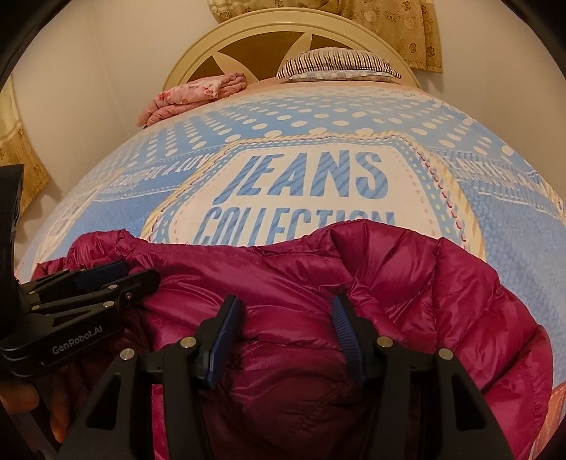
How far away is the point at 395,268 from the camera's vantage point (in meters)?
0.10

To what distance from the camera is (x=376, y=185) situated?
0.18 m

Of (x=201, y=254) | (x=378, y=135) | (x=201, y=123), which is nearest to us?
(x=201, y=254)

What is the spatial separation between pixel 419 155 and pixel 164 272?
28.4 centimetres

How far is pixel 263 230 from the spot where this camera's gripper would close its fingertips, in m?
0.07

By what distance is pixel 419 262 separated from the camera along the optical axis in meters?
0.10

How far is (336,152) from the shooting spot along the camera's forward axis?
0.24 metres

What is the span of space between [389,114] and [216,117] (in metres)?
0.45

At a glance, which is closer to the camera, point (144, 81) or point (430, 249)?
point (430, 249)

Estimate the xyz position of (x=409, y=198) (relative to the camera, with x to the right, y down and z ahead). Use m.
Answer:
(0.111, -0.040, 0.166)

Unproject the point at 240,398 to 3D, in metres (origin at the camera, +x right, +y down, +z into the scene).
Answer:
(-0.019, 0.068, 0.077)

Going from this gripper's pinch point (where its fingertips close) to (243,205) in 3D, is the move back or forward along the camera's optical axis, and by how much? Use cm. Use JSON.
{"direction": "forward", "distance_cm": 7.1}

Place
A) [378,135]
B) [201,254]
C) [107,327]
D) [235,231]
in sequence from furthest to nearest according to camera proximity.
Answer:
[378,135], [235,231], [201,254], [107,327]

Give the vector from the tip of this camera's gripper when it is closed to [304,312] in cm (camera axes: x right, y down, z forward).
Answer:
(0.9, -0.1, -2.0)

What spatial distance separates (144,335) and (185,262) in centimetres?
5.8

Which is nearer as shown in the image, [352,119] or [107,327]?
[107,327]

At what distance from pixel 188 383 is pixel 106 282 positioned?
0.502 feet

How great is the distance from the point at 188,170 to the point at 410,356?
0.33 metres

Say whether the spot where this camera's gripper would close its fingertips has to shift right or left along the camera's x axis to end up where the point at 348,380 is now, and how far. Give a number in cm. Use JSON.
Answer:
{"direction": "right", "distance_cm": 2.7}

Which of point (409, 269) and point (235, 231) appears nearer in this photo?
point (409, 269)

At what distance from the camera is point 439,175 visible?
17.4 centimetres

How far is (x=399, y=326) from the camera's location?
0.09 meters

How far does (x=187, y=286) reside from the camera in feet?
0.43

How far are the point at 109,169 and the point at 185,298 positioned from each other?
2.063ft

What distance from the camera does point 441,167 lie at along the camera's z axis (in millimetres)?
177

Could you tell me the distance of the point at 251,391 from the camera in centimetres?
7.9

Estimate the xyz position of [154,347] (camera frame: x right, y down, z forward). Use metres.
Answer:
(-0.081, 0.065, 0.107)
